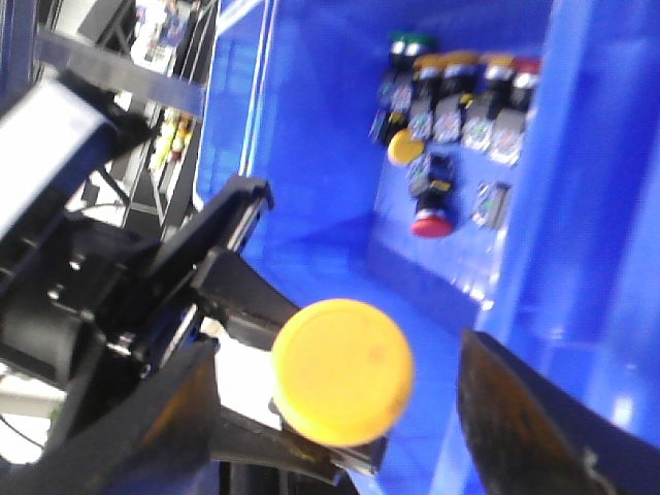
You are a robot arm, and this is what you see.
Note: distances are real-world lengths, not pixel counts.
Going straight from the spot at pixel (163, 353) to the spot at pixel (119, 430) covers twelve centimetres.
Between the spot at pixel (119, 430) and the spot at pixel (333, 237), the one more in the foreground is the spot at pixel (119, 430).
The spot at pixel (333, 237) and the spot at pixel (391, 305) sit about twelve centimetres from each other.
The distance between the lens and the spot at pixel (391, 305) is fifty centimetres.
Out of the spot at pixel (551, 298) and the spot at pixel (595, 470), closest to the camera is the spot at pixel (595, 470).
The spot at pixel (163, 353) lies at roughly nineteen centimetres from the camera.
